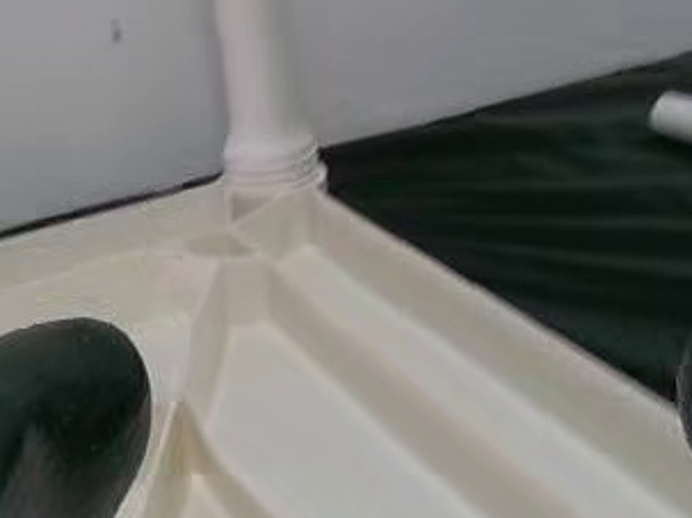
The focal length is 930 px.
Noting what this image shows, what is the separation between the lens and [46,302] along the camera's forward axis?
39.6 centimetres

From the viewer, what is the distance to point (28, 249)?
0.39 metres

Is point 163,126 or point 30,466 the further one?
point 163,126

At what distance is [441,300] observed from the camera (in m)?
0.35

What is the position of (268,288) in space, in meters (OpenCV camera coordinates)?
(-0.035, 0.013, 0.416)

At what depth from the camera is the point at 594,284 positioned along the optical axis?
417mm

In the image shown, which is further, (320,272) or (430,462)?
(320,272)

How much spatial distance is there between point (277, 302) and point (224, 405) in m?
0.07

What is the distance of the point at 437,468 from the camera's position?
29.5cm

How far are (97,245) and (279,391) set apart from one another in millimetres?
119

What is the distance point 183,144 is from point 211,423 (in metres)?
0.23

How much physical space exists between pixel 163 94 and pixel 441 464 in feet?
0.98

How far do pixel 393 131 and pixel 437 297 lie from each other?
10.78 inches

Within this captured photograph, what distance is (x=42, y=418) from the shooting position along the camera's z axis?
7.6 centimetres

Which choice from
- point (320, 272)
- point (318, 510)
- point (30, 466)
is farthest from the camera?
point (320, 272)

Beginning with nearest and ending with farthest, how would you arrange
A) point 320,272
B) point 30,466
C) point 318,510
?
point 30,466 → point 318,510 → point 320,272

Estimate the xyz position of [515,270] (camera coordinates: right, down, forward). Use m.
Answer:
(0.080, 0.005, 0.440)

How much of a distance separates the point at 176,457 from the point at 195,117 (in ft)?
0.88

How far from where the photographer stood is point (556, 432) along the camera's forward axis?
0.29 metres

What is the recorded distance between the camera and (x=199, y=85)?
1.721 feet

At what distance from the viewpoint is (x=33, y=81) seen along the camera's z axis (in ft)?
1.56

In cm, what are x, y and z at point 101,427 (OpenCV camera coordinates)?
(-2.3, 1.6, 8.8)
